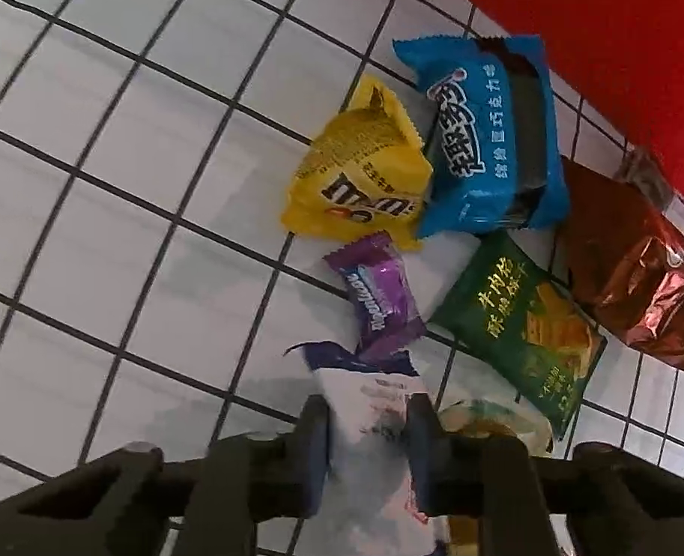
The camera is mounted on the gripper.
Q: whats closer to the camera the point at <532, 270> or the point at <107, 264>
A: The point at <107, 264>.
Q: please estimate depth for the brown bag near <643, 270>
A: Approx. 0.203 m.
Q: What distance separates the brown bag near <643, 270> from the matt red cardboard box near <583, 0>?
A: Approx. 0.119 m.
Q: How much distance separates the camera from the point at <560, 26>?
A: Approx. 0.227 m.
